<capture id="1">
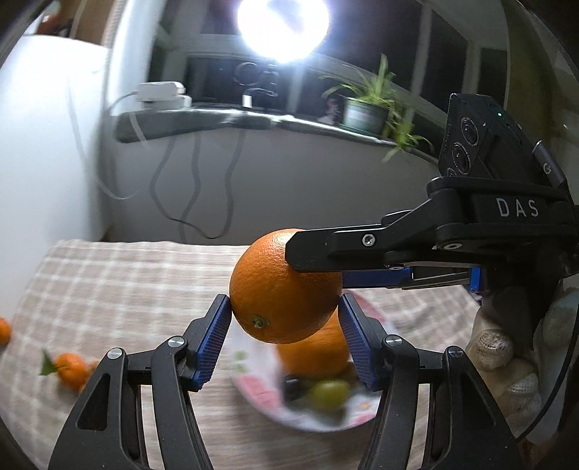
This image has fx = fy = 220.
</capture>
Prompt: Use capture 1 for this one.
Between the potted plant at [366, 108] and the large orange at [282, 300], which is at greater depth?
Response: the potted plant

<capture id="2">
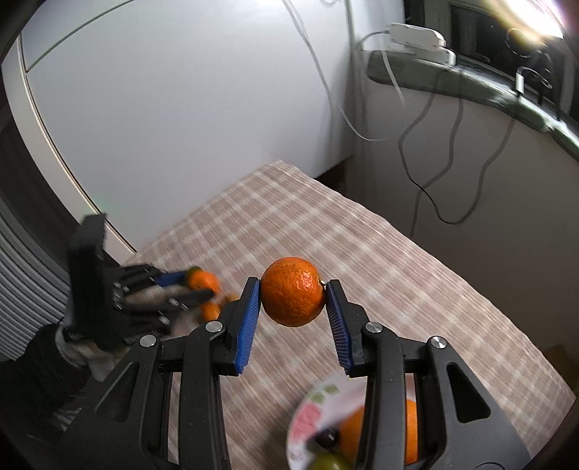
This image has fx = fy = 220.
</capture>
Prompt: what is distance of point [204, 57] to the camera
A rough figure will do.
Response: approx. 25 centimeters

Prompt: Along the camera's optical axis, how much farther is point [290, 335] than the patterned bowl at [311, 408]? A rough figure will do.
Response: approx. 8 centimeters

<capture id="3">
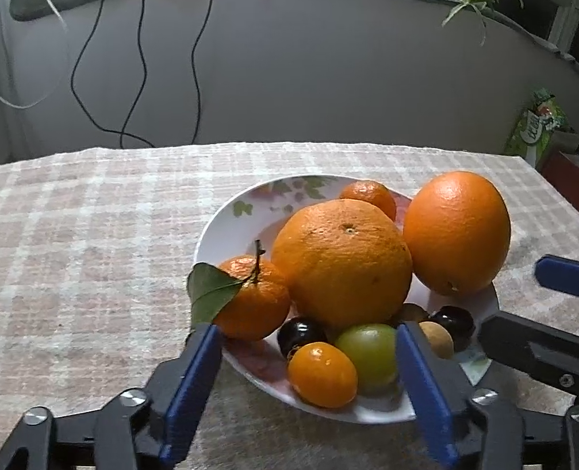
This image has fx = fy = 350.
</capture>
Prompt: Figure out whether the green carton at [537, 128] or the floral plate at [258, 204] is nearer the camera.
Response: the floral plate

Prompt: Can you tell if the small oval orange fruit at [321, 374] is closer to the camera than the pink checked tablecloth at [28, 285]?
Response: yes

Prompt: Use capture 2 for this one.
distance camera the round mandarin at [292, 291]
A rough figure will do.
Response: approx. 11 centimeters

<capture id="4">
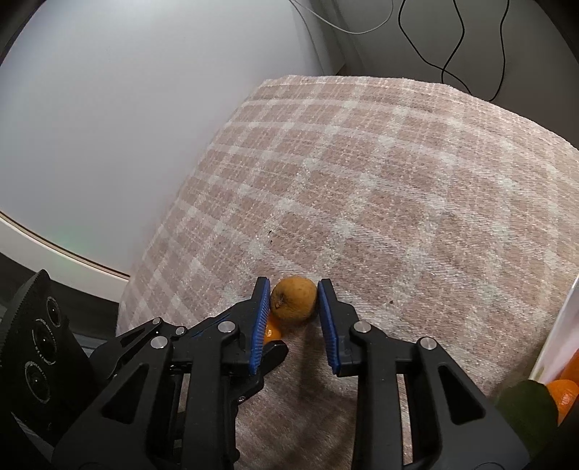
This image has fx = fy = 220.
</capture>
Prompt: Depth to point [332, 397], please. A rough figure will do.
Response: approx. 10 centimeters

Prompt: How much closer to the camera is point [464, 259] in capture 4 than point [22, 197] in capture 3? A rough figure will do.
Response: 15 centimeters

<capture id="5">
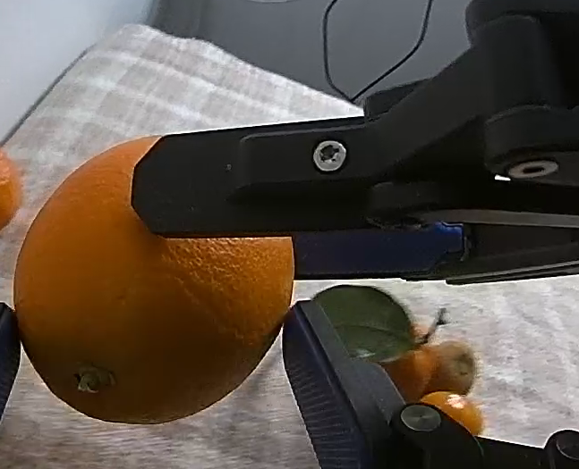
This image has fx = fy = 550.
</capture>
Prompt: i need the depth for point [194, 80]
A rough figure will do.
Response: approx. 33 centimeters

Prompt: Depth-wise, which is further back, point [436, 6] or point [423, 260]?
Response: point [436, 6]

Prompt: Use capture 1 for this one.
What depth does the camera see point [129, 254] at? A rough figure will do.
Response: approx. 28 centimeters

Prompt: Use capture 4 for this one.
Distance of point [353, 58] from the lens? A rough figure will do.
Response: approx. 40 centimeters

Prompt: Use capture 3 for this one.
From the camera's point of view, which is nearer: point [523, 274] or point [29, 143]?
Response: point [523, 274]

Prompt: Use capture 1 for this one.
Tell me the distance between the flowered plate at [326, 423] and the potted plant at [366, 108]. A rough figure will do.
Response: approx. 75 centimeters

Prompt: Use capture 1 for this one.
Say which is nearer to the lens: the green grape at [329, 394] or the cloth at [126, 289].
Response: the green grape

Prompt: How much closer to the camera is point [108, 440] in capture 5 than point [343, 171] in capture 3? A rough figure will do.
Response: 18 centimeters

